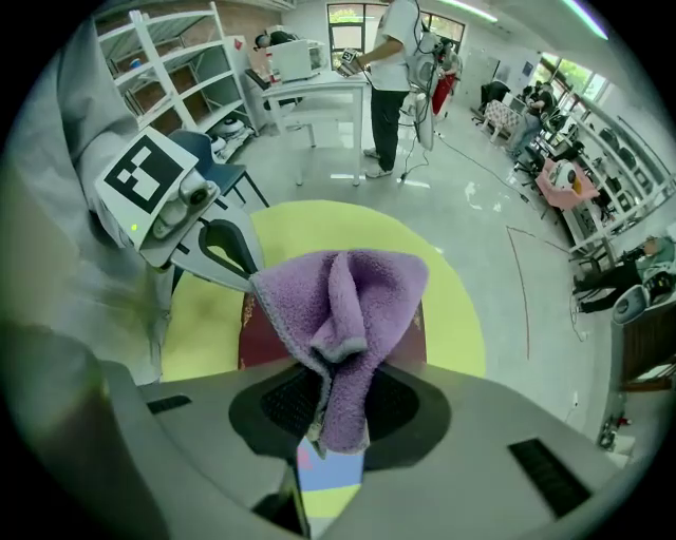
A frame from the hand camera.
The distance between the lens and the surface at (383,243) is 0.263m.
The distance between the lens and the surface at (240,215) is 0.164m.
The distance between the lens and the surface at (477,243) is 1.082m.
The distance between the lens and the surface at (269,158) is 1.509m.
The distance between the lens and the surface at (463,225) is 1.145m.
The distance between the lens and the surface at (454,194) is 1.273m.
